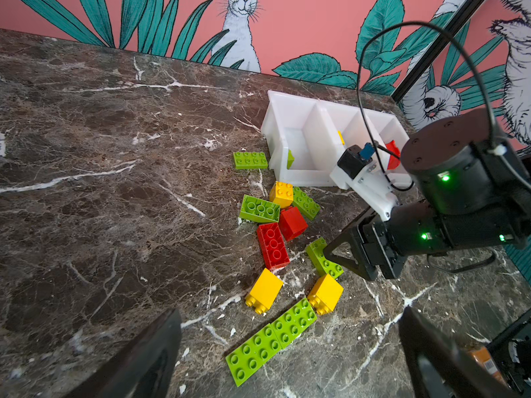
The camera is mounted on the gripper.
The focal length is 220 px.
### If the items were listed from top to bottom as they appear in the image, would the yellow brick at [282, 195] come after the yellow lego at [260, 299]?
No

### A horizontal line sweeps up the photo from the bottom edge. Which of the yellow brick at [282, 195] or the green brick at [326, 267] does it touch first?
The green brick

